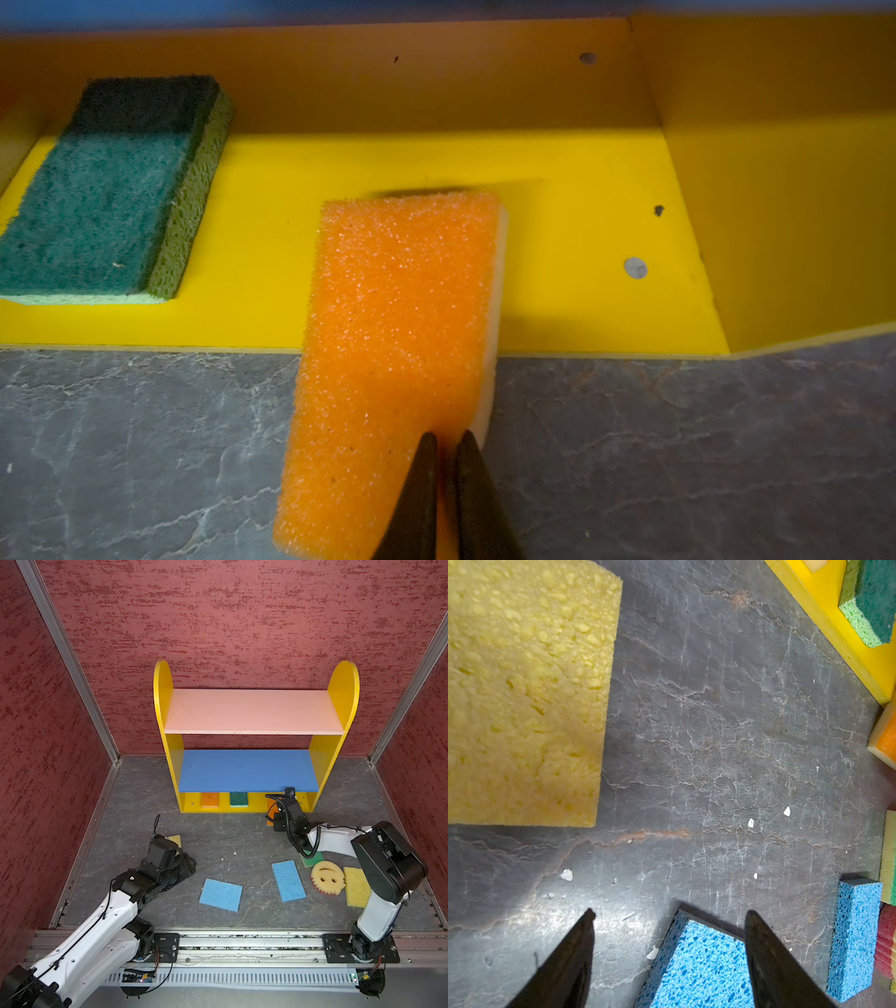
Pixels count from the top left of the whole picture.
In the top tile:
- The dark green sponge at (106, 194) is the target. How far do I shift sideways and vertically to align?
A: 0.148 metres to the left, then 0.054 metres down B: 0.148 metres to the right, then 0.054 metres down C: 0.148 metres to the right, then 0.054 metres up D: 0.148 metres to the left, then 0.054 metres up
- D
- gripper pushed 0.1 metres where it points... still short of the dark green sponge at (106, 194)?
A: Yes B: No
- B
